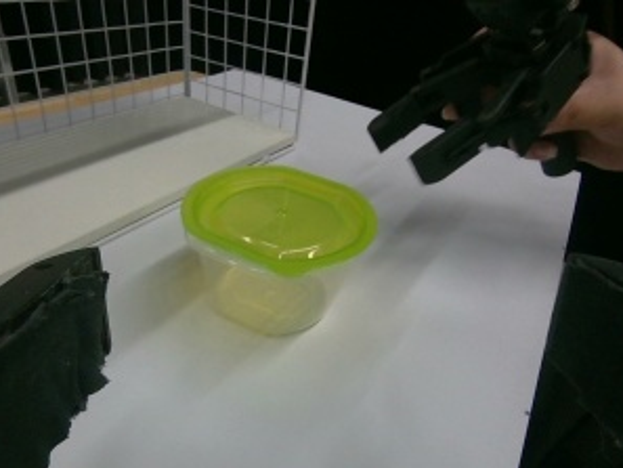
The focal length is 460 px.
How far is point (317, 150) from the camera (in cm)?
48.5
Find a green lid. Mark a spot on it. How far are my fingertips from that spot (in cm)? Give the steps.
Where the fingertips would meet: pixel (324, 282), depth ~ 11.4 cm
Green lid: pixel (286, 219), depth ~ 26.6 cm
Ahead = object depth - fingertip depth = 26.6 - 11.4 = 15.2 cm
Right of the fingertips ~ -0.9 cm
Down from the fingertips ~ -2.7 cm
Total distance = sqrt(ahead**2 + right**2 + down**2) = sqrt(15.2**2 + (-0.9)**2 + (-2.7)**2) = 15.5 cm
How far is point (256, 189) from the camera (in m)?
0.28
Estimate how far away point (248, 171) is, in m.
0.28
